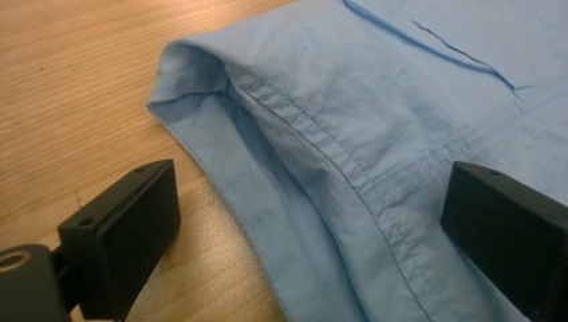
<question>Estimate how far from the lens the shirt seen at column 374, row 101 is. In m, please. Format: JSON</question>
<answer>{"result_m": 0.101}</answer>
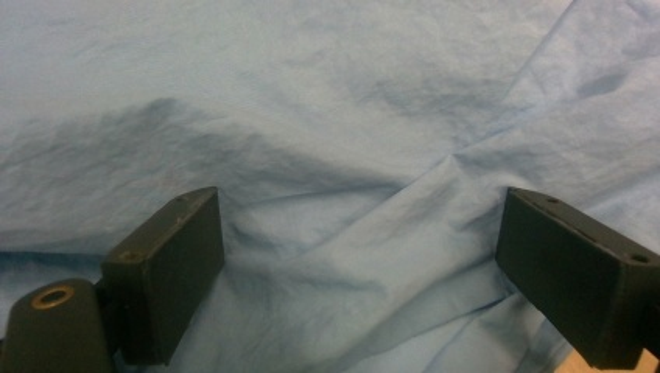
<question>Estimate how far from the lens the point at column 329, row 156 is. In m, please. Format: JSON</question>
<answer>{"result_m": 0.101}</answer>
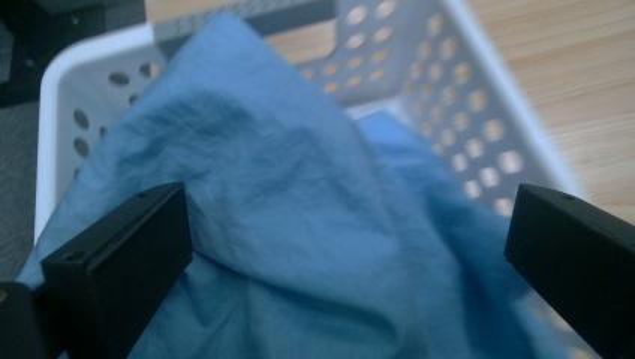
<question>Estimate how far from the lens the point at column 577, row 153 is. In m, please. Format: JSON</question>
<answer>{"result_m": 0.185}</answer>
